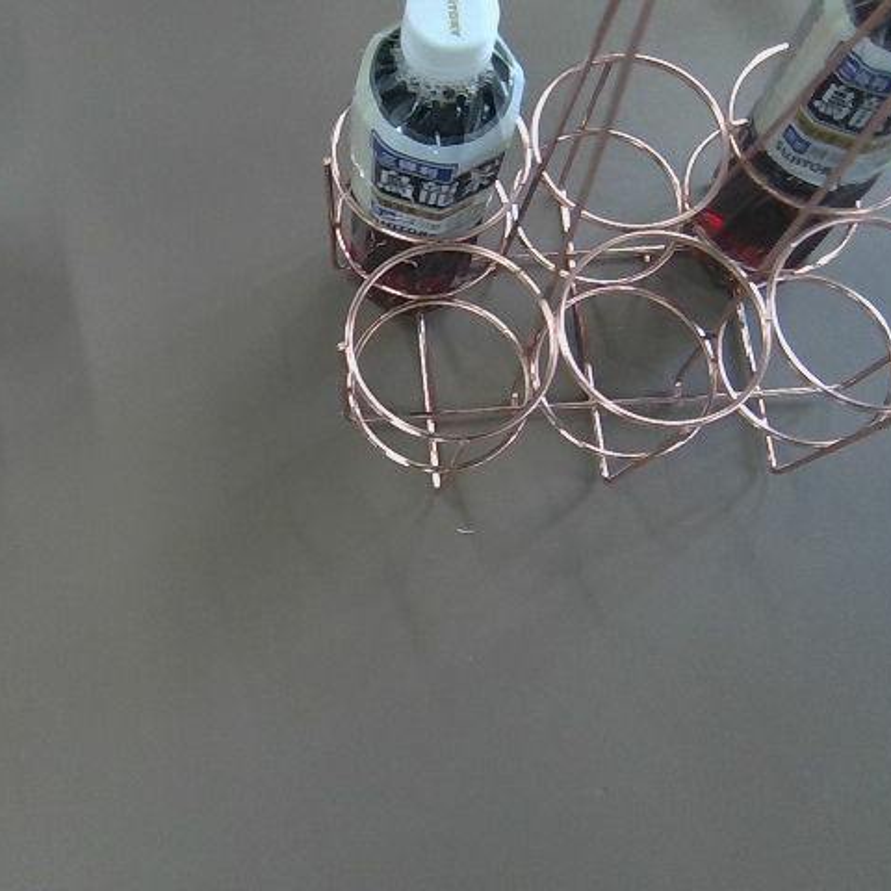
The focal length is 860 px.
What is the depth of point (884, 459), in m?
0.453
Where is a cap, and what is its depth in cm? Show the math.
Position in the image: (448, 36)
Opposite edges: (401, 40), (494, 40)
Size in the image = 494 − 401 = 93 px
True size ≈ 2.9 cm
Depth = focal length × true size / size in the image = 860 × 2.9 / 93 = 26.8 cm
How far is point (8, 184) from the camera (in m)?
0.495
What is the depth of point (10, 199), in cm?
49.2
